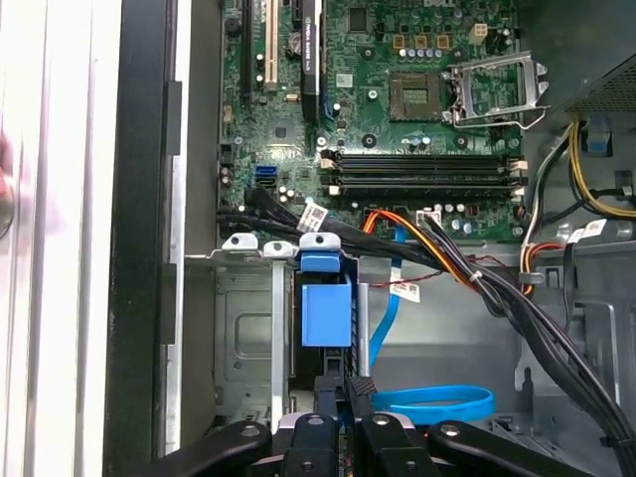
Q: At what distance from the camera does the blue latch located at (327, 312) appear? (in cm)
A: 16.7 cm
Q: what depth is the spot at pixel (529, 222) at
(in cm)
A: 31.0 cm
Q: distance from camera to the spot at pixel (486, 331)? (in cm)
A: 32.3 cm
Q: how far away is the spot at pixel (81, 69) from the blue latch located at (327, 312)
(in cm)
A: 32.7 cm
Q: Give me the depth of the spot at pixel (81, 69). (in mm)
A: 340 mm
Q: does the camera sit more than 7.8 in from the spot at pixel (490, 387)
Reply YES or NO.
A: YES
